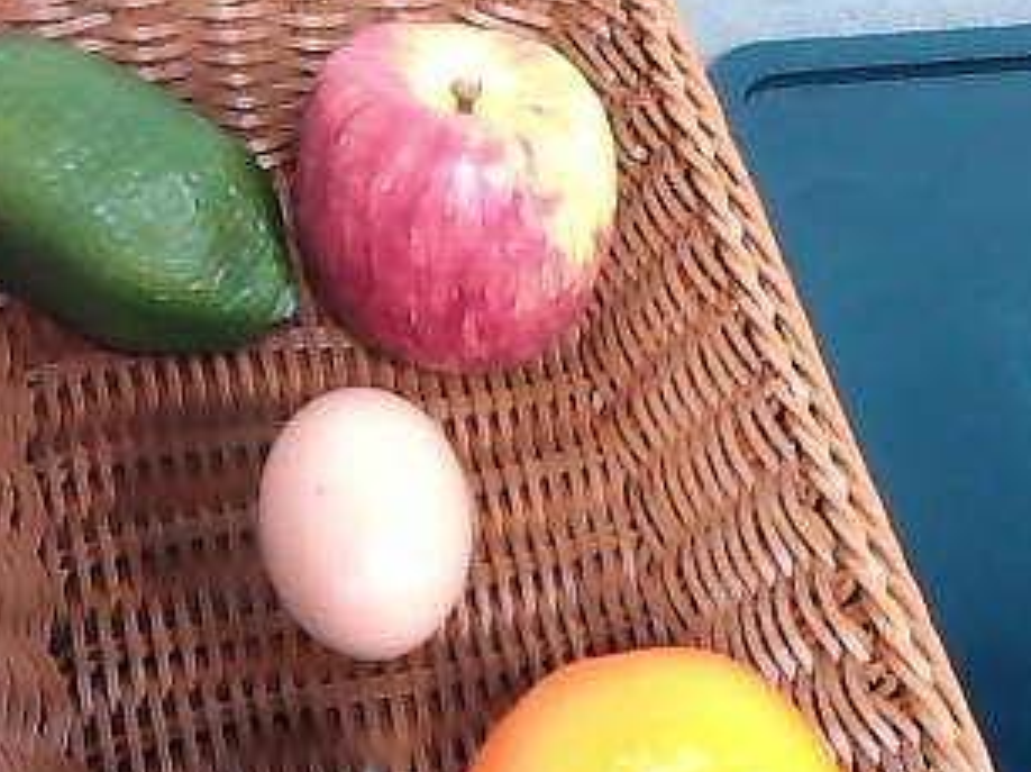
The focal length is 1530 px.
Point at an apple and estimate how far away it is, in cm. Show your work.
Position in the image: (456, 160)
Opposite edges: (456, 25), (456, 369)
Size in the image = 369 - 25 = 344 px
True size ~ 7.6 cm
Depth = focal length * true size / size in the image = 1530 * 7.6 / 344 = 33.8 cm
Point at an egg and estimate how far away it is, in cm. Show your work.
Position in the image: (365, 514)
Opposite edges: (365, 389), (365, 659)
Size in the image = 659 - 389 = 270 px
True size ~ 5.7 cm
Depth = focal length * true size / size in the image = 1530 * 5.7 / 270 = 32.3 cm
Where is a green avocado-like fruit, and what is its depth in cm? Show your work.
Position in the image: (82, 183)
Opposite edges: (41, 308), (167, 93)
Size in the image = sqrt((167 - 41)**2 + (308 - 93)**2) = 249 px
True size ~ 5.3 cm
Depth = focal length * true size / size in the image = 1530 * 5.3 / 249 = 32.6 cm
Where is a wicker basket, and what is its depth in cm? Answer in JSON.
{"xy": [65, 672], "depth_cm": 31.9}
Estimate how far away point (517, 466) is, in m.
0.37
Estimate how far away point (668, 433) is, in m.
0.36
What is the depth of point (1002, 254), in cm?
44.8
